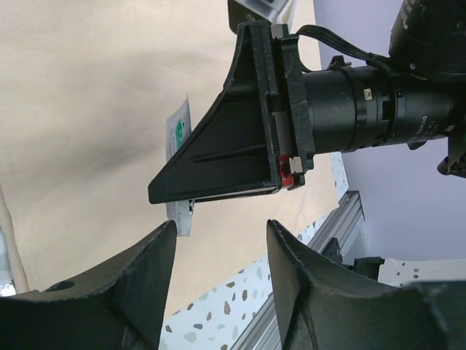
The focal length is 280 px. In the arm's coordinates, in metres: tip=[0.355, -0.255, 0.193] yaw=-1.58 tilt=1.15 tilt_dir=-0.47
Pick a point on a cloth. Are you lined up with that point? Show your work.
Cloth: pixel (96, 74)
Spot straight below the gripper: (96, 216)
Gap right in the picture ≈ -0.010 m
Gap up in the picture ≈ 0.139 m
Picture right, in the arm's axes = (cos(yaw), sin(yaw)) = (cos(-1.58), sin(-1.58)) = (-0.009, -1.000)
Picture up, in the arm's axes = (-sin(yaw), cos(yaw)) = (1.000, -0.009)
Move = gap right * picture right + gap up * picture up = -0.010 * (-0.009, -1.000) + 0.139 * (1.000, -0.009) = (0.139, 0.009) m
New position = tip + move = (0.355, -0.255) + (0.139, 0.009) = (0.494, -0.246) m
Distance to move = sqrt(0.139^2 + 0.009^2) = 0.139 m
Lined up (within 0.02 m)? 0.139 >= 0.02, so no
